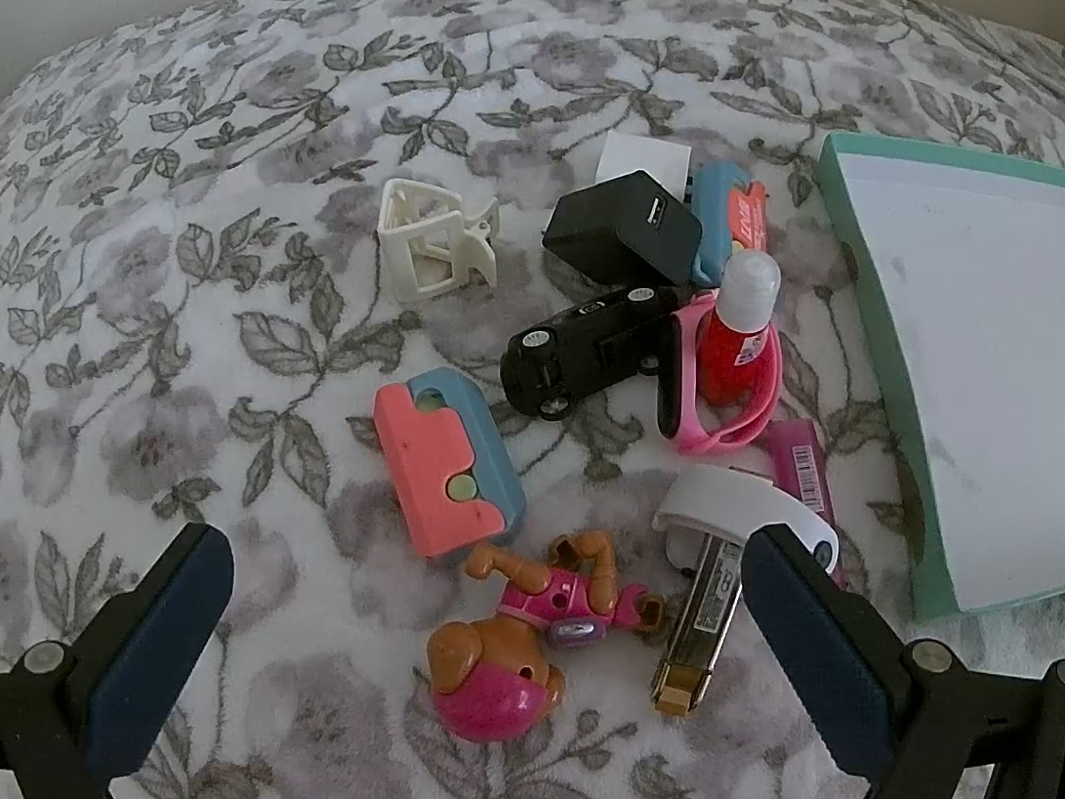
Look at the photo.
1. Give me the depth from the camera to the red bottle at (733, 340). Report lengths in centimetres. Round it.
Somewhere near 19 centimetres.
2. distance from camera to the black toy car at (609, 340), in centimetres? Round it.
Approximately 22 centimetres.
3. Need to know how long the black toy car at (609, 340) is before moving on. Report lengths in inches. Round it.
Maybe 3 inches.
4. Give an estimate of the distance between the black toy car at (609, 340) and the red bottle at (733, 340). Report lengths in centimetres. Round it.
5 centimetres or so.
